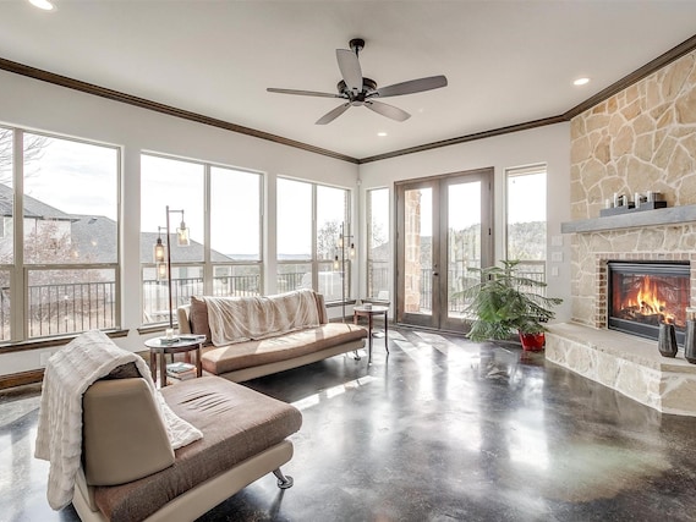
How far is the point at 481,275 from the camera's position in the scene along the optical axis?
5.84m

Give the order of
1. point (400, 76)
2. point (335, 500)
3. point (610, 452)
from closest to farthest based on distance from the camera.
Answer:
point (335, 500), point (610, 452), point (400, 76)

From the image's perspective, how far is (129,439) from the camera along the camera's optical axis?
5.18 feet

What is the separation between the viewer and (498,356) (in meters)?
4.95

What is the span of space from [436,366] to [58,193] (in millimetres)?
4566

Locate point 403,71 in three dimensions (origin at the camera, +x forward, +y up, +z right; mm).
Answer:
(3809, 1855, 538)

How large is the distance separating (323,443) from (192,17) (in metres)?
3.30

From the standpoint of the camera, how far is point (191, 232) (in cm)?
518

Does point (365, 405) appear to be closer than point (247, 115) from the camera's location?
Yes

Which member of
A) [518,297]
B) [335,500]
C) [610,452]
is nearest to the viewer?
[335,500]

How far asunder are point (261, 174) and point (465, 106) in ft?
10.1

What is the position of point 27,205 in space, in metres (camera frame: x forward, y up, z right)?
(3.88, 0.55, -3.23)

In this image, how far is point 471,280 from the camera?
6.11 meters

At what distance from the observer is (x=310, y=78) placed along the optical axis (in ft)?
12.9

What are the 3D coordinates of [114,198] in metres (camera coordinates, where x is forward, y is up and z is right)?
(4.48, 0.72, -2.71)

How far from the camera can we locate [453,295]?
5.86 meters

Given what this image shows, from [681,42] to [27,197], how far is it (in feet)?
20.6

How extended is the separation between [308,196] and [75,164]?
344 cm

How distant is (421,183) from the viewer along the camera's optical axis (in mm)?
6671

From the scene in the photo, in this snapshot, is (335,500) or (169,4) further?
(169,4)

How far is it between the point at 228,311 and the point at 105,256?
5.31ft

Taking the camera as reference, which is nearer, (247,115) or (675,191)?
(675,191)

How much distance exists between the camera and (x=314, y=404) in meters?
3.43
